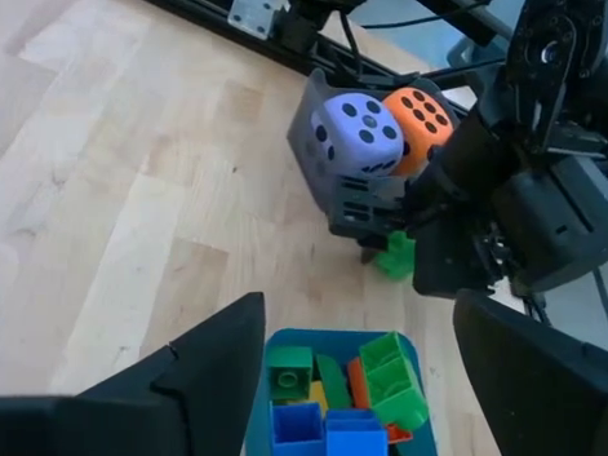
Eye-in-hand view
<question>Need the closer of the point at column 545, row 357 and the purple die at pixel column 354, row 128 to the camera.</question>
<answer>The point at column 545, row 357.</answer>
<question>Of the two, the point at column 510, row 299 and the point at column 231, row 384, which one is farther back?</question>
<answer>The point at column 510, row 299.</answer>
<question>Let me know whether the point at column 181, row 118 is farther from the camera than 200 mm. True or false?</question>
<answer>True.</answer>
<question>What's the depth of the point at column 513, row 385 in this frame?</question>
<answer>Around 78 mm.</answer>
<question>Please determine whether the point at column 510, row 330 is closer to the camera than the point at column 297, row 44. True or false?</question>
<answer>True.</answer>
<question>What is the true 3D distance from the purple die at pixel column 354, row 128 to the point at column 510, row 330?</question>
<answer>Around 341 mm.</answer>
